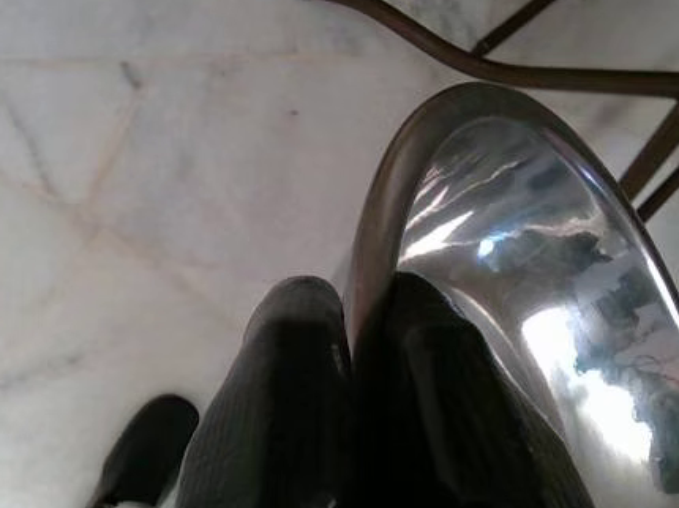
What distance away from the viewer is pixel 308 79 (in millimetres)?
748

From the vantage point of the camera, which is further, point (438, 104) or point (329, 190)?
point (329, 190)

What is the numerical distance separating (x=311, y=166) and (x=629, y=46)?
0.515 m

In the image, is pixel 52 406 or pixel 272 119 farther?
pixel 272 119

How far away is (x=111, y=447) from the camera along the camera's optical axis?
627 mm

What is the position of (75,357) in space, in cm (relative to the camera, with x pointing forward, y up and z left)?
(62.5, -10.4, 26.5)

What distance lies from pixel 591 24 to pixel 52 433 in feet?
2.806

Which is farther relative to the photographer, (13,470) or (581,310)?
(13,470)

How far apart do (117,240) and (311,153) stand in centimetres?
23.9

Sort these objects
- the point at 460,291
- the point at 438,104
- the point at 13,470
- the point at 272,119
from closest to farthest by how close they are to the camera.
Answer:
the point at 438,104 → the point at 460,291 → the point at 13,470 → the point at 272,119

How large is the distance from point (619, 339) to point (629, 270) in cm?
2.4

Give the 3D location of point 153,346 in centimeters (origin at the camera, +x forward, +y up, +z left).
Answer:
(65.0, -9.6, 19.2)

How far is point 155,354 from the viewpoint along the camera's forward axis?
2.133ft

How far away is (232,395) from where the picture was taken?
0.066 meters

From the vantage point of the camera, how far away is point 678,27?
0.949 meters

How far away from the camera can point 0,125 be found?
63.0 centimetres

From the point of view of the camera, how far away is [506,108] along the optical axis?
0.149m

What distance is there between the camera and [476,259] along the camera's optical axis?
180 millimetres

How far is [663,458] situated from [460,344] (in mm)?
173

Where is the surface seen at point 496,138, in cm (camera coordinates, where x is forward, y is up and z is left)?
(15.4, 2.7, -3.7)

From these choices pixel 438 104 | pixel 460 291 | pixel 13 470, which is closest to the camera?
pixel 438 104

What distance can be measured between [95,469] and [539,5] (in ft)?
2.213

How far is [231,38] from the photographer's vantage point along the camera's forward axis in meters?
0.722
